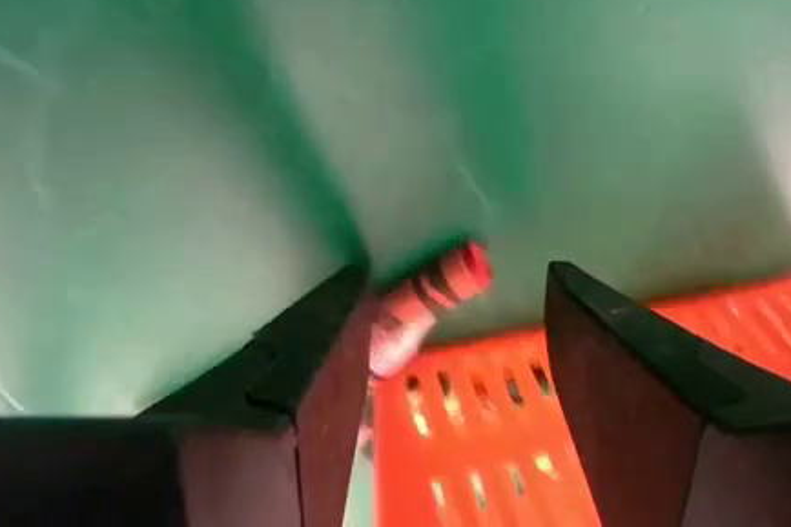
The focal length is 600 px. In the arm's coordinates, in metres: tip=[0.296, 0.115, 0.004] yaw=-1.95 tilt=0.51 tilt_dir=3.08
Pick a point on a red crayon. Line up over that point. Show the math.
Red crayon: pixel (436, 281)
Where the gripper would land: (464, 281)
Gap right in the picture ≈ -0.005 m
Gap up in the picture ≈ 0.000 m
Picture right, in the arm's axes = (cos(yaw), sin(yaw)) = (cos(-1.95), sin(-1.95)) = (-0.370, -0.929)
Picture up, in the arm's axes = (-sin(yaw), cos(yaw)) = (0.929, -0.370)
Move = gap right × picture right + gap up × picture up = -0.005 × (-0.370, -0.929) + 0.000 × (0.929, -0.370) = (0.002, 0.005) m
Target = tip + move = (0.296, 0.115) + (0.002, 0.005) = (0.298, 0.120) m
Distance to move = √(0.002² + 0.005²) = 0.005 m
Lined up before moving (within 0.02 m)? 0.005 < 0.02, so yes
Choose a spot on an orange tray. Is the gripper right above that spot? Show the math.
Orange tray: pixel (759, 327)
Where the gripper would land: (464, 281)
Gap right in the picture ≈ 0.076 m
Gap up in the picture ≈ -0.034 m
Picture right, in the arm's axes = (cos(yaw), sin(yaw)) = (cos(-1.95), sin(-1.95)) = (-0.370, -0.929)
Picture up, in the arm's axes = (-sin(yaw), cos(yaw)) = (0.929, -0.370)
Move = gap right × picture right + gap up × picture up = 0.076 × (-0.370, -0.929) + (-0.034) × (0.929, -0.370) = (-0.060, -0.058) m
Target = tip + move = (0.296, 0.115) + (-0.060, -0.058) = (0.236, 0.057) m
Distance to move = √((-0.060)² + (-0.058)²) = 0.083 m
Lined up (within 0.02 m)? 0.083 ≥ 0.02, so no
